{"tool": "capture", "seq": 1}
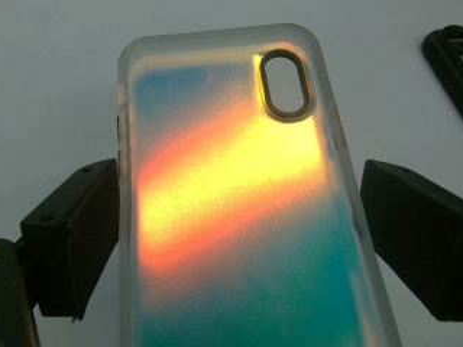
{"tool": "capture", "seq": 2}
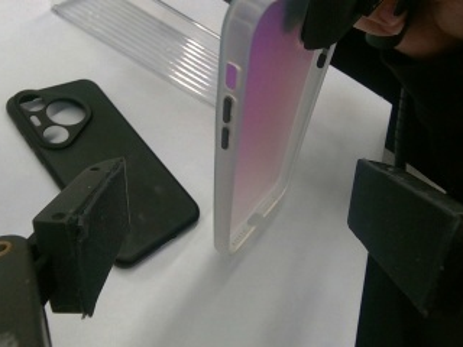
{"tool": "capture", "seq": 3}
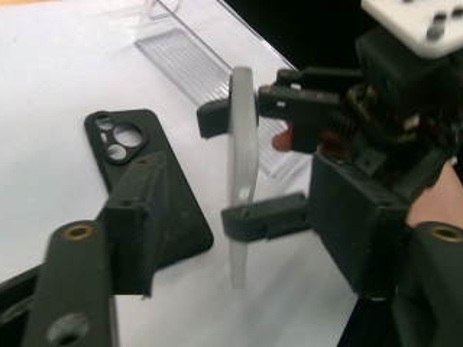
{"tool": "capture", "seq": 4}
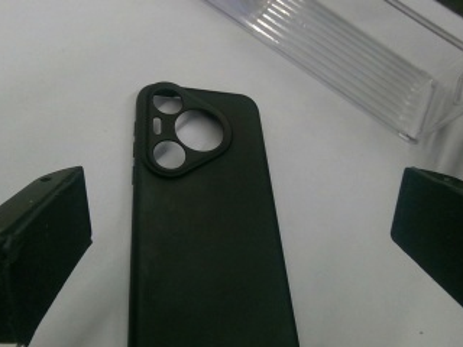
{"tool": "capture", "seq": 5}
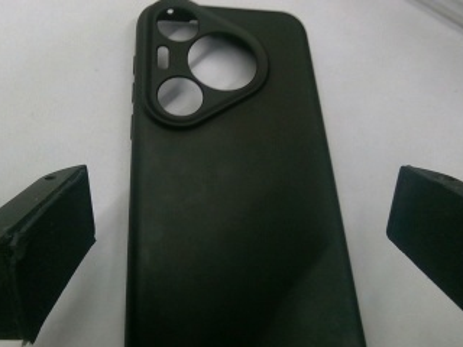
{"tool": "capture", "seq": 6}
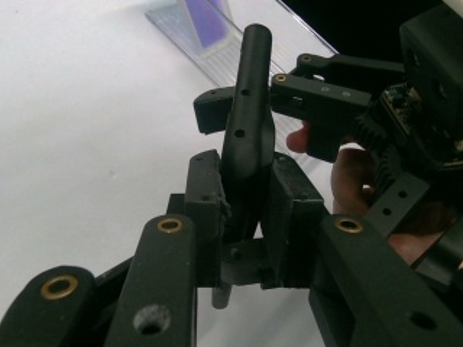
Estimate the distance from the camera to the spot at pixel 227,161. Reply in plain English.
It's about 0.09 m away.
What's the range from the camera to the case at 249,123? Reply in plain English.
Close to 0.10 m.
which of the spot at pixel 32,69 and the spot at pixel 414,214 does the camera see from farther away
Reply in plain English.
The spot at pixel 32,69 is the farther one.
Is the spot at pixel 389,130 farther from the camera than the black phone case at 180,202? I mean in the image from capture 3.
No
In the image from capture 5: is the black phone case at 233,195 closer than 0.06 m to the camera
No
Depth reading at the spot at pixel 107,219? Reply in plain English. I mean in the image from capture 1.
Approximately 0.08 m.
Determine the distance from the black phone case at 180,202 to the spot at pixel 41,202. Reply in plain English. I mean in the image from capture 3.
~0.12 m
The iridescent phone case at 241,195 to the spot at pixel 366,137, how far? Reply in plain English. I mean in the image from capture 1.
Estimated: 0.13 m.
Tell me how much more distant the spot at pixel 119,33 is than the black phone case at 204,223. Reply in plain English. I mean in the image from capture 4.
Around 0.05 m, I think.
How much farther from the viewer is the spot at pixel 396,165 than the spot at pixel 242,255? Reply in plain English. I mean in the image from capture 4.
It's 0.08 m farther away.
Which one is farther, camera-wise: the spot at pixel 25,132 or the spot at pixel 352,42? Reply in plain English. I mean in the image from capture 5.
The spot at pixel 352,42 is further away.
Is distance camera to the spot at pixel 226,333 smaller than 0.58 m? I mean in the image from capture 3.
Yes
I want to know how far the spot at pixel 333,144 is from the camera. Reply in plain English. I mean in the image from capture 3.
The depth is 0.22 m.
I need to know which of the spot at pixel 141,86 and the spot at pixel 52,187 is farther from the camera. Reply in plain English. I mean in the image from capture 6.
Looks like the spot at pixel 141,86.
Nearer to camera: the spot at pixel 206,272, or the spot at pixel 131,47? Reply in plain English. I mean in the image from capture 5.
The closer one is the spot at pixel 206,272.
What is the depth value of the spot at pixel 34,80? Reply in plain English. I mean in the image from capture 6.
Its depth is about 0.27 m.
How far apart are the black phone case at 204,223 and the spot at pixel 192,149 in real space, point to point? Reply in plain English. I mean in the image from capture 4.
roughly 0.04 m
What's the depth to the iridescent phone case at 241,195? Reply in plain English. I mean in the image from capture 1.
Somewhere near 0.09 m.
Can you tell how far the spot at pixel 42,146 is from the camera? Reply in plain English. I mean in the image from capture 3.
0.27 m or so.
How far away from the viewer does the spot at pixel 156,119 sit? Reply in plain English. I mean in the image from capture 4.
0.18 m from the camera.
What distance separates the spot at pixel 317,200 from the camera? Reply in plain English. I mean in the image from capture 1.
Looks like 0.09 m.
